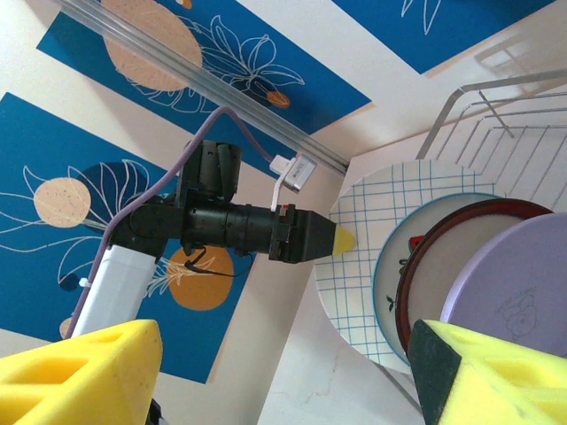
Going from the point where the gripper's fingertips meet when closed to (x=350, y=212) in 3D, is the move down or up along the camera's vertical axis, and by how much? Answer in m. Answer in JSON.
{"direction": "up", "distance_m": 0.033}

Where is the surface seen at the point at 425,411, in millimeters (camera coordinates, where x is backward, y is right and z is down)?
(-86, 36, 49)

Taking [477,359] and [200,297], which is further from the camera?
[200,297]

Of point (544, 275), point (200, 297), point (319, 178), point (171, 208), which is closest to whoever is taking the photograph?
point (544, 275)

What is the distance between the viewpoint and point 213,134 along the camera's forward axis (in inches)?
33.44

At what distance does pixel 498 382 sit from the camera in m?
0.061

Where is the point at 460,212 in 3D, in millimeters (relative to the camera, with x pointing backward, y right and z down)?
(-317, 163, 0)

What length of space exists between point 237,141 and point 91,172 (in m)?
0.339

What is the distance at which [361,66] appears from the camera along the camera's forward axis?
24.77 inches

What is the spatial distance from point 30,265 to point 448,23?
32.98 inches

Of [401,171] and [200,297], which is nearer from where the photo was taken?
[401,171]

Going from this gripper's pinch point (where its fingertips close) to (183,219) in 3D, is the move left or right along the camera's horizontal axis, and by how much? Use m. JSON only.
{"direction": "left", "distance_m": 0.111}

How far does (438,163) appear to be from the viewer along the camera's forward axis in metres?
0.410

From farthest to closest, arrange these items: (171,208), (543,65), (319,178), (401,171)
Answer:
(319,178)
(543,65)
(401,171)
(171,208)

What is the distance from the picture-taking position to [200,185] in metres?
0.401

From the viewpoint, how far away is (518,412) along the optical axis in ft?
0.177

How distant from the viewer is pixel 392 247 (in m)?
0.368

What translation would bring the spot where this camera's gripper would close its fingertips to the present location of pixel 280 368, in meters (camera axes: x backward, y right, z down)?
(-0.702, -0.004, 0.325)

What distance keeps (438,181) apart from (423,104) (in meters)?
0.312

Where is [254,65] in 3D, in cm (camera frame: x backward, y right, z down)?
(-73.5, -5.7, -31.2)

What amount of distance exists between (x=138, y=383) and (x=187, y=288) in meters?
0.750

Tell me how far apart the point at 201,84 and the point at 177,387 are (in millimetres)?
698

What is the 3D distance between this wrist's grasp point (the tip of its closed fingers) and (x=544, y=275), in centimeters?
25.9

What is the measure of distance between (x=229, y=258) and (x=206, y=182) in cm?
46.7

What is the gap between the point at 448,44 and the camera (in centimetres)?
52.1

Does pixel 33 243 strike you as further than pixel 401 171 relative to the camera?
Yes

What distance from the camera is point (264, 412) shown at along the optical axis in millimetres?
772
